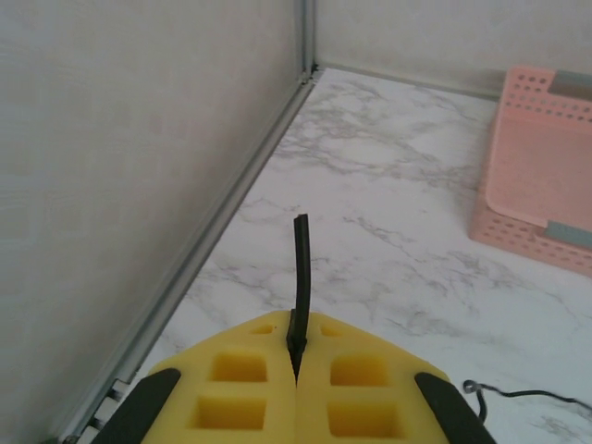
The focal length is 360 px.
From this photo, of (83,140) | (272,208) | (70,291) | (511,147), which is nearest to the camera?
(83,140)

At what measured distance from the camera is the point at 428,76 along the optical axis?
658mm

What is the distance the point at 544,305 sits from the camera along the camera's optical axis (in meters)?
0.408

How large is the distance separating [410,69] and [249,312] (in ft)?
1.750

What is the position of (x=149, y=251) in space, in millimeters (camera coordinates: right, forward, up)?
(-175, 436, -36)

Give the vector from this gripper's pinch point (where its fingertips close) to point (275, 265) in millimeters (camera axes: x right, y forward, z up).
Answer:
(-25, 359, -25)

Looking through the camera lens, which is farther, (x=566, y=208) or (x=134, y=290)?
(x=566, y=208)

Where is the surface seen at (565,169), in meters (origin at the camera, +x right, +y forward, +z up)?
(0.392, 0.516, 0.075)

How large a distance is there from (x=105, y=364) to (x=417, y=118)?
0.569 meters

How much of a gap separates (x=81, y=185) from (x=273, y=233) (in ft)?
0.769

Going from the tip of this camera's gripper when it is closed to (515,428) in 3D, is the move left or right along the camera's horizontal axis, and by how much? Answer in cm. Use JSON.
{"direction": "right", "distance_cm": 21.1}

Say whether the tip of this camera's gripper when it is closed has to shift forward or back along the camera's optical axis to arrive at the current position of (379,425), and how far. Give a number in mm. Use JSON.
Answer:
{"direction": "back", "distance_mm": 34}

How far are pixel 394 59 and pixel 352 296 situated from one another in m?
0.473

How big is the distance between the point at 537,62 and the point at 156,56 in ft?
1.894

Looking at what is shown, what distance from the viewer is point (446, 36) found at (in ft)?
1.959

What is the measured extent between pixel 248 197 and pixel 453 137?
13.28 inches

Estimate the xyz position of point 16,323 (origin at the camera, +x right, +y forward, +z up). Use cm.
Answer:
(-22.9, 29.4, -8.4)

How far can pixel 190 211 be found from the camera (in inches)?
19.50

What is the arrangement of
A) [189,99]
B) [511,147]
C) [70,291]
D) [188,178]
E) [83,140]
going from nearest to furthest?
1. [83,140]
2. [70,291]
3. [189,99]
4. [188,178]
5. [511,147]

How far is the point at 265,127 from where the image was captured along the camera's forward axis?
623 millimetres

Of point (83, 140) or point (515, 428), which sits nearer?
point (83, 140)

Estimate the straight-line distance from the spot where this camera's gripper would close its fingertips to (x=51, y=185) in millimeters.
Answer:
282

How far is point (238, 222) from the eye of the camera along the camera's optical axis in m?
0.493

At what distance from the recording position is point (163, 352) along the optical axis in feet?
1.302

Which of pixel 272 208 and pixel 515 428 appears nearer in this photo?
pixel 515 428

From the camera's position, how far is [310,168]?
0.544 m

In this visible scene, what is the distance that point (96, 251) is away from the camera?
354mm
